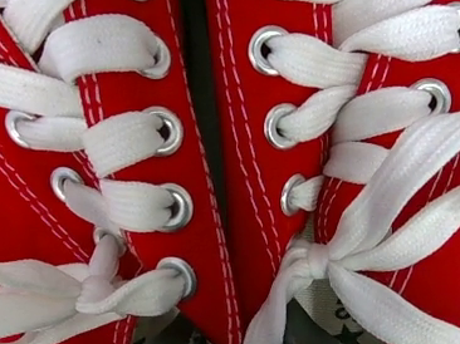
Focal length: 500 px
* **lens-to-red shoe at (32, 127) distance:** 109 millimeters
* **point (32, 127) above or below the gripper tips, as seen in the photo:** above
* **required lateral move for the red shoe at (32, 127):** left
